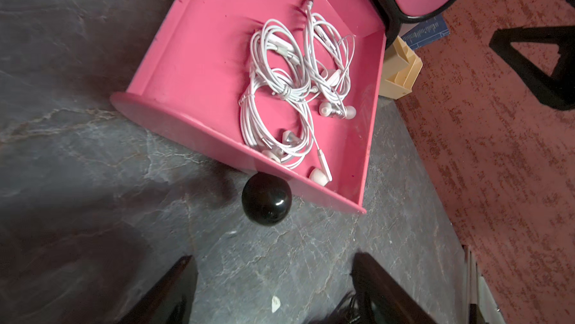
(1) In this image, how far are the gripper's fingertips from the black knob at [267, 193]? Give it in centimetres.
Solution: About 3.5 centimetres from the black knob at [267, 193].
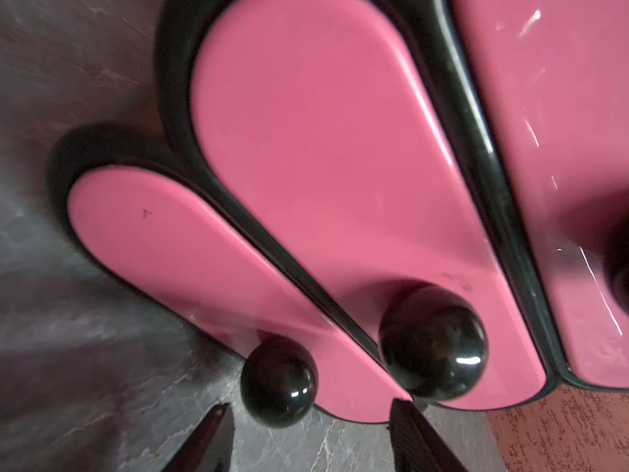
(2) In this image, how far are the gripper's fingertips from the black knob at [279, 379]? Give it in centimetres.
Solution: About 1.8 centimetres from the black knob at [279, 379].
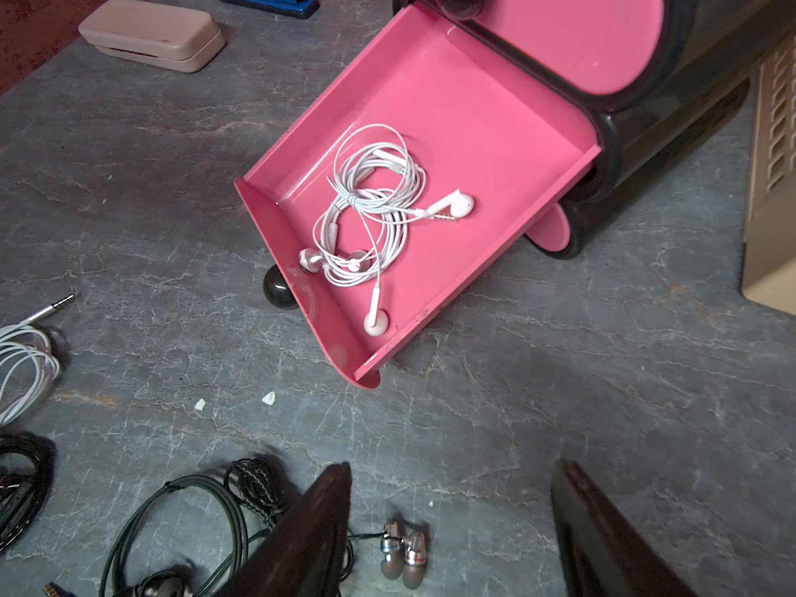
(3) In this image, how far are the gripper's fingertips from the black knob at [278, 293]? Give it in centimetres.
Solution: About 17.0 centimetres from the black knob at [278, 293].
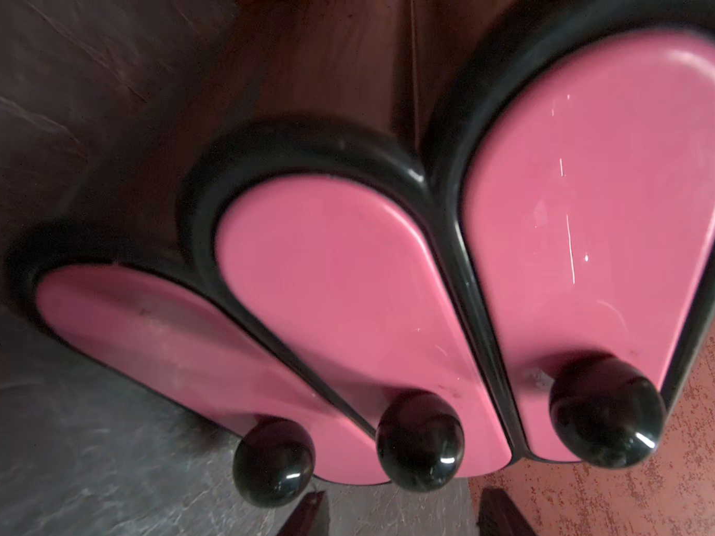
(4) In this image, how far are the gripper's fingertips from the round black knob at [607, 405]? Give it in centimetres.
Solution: About 6.2 centimetres from the round black knob at [607, 405].
